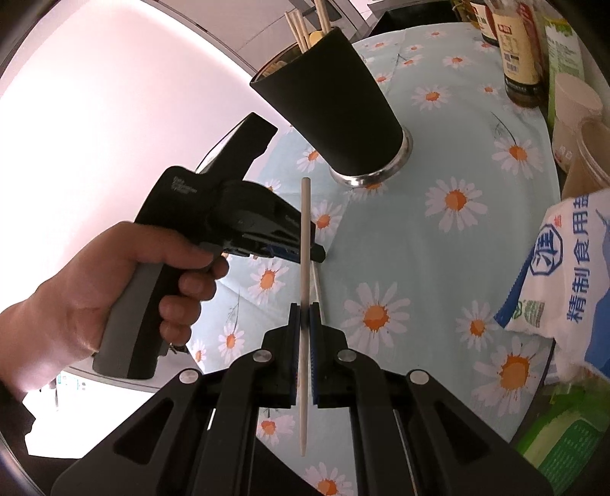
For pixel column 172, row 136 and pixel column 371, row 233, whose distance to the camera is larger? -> pixel column 172, row 136
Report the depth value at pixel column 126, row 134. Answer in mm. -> 923 mm
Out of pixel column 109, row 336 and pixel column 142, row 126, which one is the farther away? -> pixel column 142, row 126
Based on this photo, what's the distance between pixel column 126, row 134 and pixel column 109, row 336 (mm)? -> 1417 mm
